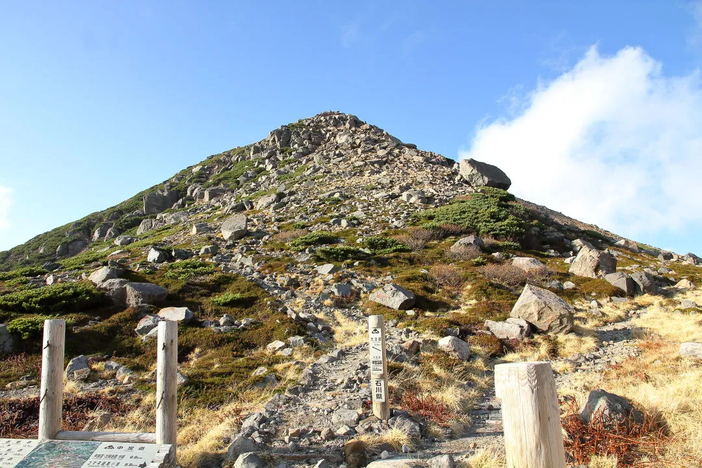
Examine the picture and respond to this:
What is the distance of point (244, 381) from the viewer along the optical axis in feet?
34.1

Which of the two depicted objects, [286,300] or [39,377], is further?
[286,300]

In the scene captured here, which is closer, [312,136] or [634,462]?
[634,462]

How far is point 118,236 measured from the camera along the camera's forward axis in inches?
1855

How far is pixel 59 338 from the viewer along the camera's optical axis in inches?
273

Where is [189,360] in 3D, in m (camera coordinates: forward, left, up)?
(12.27, 4.79, -3.75)

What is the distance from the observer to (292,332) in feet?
45.4

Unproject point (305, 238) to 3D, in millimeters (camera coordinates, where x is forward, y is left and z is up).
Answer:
(25562, 2834, -261)

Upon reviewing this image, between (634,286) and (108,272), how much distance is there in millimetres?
22871

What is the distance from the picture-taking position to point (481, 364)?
11.5m

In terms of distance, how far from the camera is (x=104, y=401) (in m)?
9.19

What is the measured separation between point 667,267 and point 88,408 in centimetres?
2799

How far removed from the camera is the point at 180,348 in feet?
42.3

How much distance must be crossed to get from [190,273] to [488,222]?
62.5 feet

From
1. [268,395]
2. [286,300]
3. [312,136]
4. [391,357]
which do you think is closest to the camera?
[268,395]

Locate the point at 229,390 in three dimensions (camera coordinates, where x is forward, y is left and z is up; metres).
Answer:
(9.89, 2.92, -3.76)

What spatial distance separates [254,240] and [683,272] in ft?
82.4

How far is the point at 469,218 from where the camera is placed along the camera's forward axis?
2862 cm

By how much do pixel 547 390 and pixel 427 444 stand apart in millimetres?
4587

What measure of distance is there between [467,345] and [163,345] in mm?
8907

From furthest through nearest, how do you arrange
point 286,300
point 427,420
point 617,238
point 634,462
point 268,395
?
point 617,238 → point 286,300 → point 268,395 → point 427,420 → point 634,462

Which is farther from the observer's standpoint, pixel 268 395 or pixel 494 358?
pixel 494 358

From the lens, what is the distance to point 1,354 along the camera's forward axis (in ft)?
39.7
